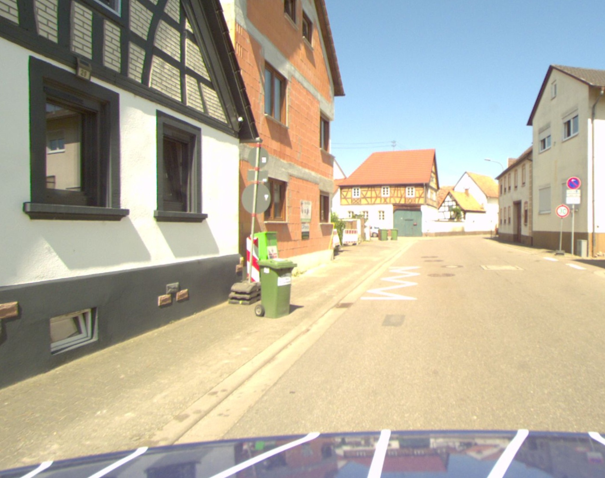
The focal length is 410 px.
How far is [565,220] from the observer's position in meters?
18.7

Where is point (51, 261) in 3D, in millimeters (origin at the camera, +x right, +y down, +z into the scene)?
(-2481, 220, 4823)

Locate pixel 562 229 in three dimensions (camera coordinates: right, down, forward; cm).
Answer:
(1380, -46, 1915)

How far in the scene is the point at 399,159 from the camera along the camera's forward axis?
5038 cm

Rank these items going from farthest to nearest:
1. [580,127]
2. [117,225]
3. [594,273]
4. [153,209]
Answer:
[580,127], [594,273], [153,209], [117,225]

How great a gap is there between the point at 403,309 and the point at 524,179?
2393cm

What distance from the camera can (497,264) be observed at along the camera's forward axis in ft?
48.6

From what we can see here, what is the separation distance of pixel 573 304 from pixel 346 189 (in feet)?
147

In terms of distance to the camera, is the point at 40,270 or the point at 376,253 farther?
the point at 376,253

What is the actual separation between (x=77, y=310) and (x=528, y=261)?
16.1m

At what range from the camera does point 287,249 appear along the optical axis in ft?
39.8

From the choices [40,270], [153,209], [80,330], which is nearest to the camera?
[40,270]

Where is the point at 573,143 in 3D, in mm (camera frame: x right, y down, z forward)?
(13461, -4733, 17726)

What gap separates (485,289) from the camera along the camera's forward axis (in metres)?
9.43

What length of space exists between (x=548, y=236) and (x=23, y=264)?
23649mm

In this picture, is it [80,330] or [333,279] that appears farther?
[333,279]

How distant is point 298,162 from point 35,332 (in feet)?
30.2

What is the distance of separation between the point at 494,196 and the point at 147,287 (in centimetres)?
5784

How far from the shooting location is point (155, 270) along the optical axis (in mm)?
6330

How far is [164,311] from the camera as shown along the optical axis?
21.0ft

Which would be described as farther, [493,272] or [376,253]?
[376,253]

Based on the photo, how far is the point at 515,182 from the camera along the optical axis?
97.0ft

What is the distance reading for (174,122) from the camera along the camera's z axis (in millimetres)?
6686
